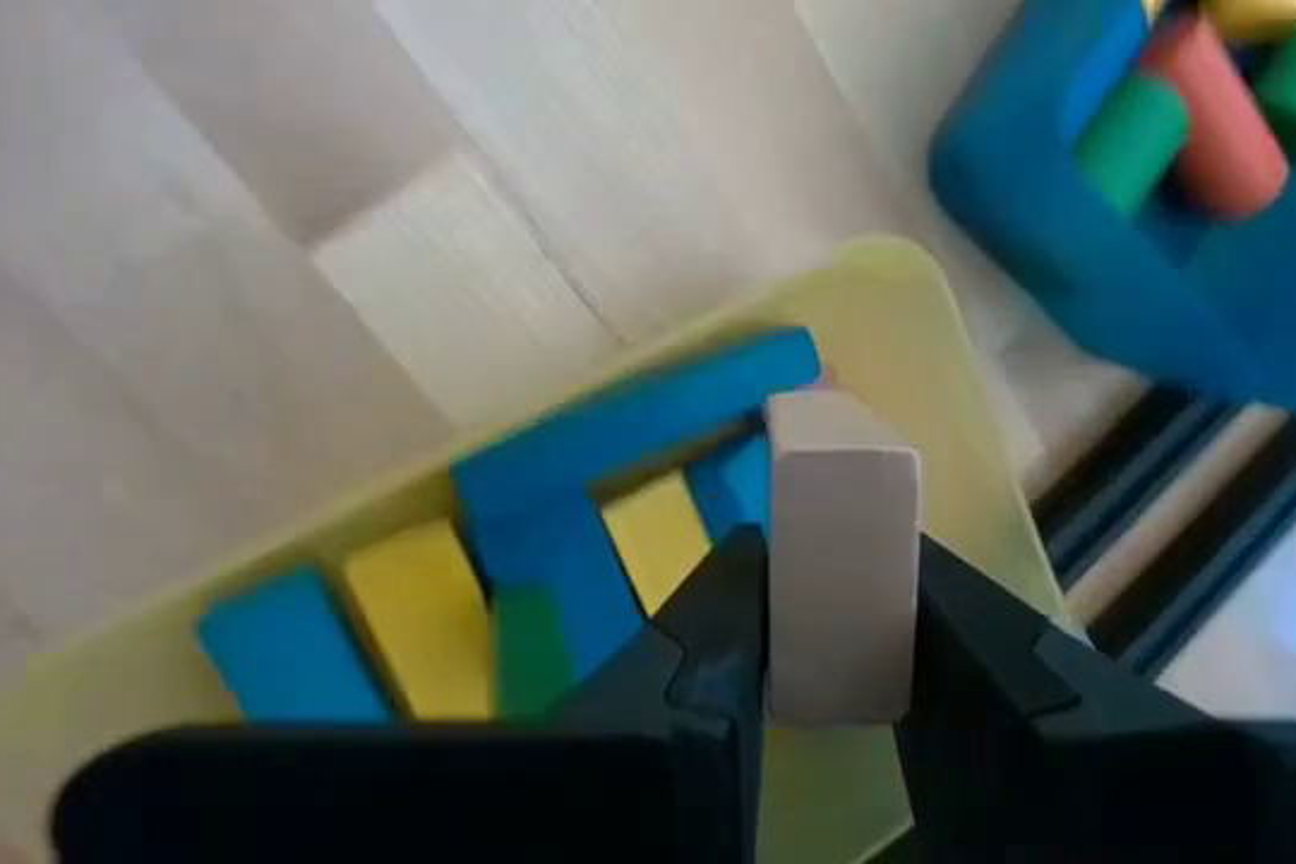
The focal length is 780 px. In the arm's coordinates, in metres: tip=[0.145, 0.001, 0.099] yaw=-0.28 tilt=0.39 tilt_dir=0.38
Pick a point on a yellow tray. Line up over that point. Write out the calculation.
Yellow tray: pixel (934, 337)
Spot straight below the gripper: (678, 454)
Gap right in the image ≈ 0.051 m
Gap up in the image ≈ 0.030 m
Image right, in the arm's axes = (cos(yaw), sin(yaw)) = (cos(-0.28), sin(-0.28)) = (0.961, -0.276)
Image up, in the arm's axes = (-sin(yaw), cos(yaw)) = (0.276, 0.961)
Move = gap right × image right + gap up × image up = 0.051 × (0.961, -0.276) + 0.030 × (0.276, 0.961) = (0.057, 0.015) m
New position = tip + move = (0.145, 0.001) + (0.057, 0.015) = (0.202, 0.016) m
Distance to move = √(0.057² + 0.015²) = 0.059 m
Lined up already (within 0.02 m)? 0.059 ≥ 0.02, so no
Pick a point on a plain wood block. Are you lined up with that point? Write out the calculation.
Plain wood block: pixel (843, 565)
Spot straight below the gripper: (678, 454)
Gap right in the image ≈ -0.009 m (measured in the arm's xy plane; from this camera angle, the point appears right of the landing spot)
Gap up in the image ≈ 0.008 m (measured in the arm's xy plane; from this camera angle, the point appears below the landing spot)
Image right, in the arm's axes = (cos(yaw), sin(yaw)) = (cos(-0.28), sin(-0.28)) = (0.961, -0.276)
Image up, in the arm's axes = (-sin(yaw), cos(yaw)) = (0.276, 0.961)
Move = gap right × image right + gap up × image up = -0.009 × (0.961, -0.276) + 0.008 × (0.276, 0.961) = (-0.006, 0.010) m
New position = tip + move = (0.145, 0.001) + (-0.006, 0.010) = (0.139, 0.011) m
Distance to move = √((-0.006)² + 0.010²) = 0.012 m
Lined up (within 0.02 m)? 0.012 < 0.02, so yes
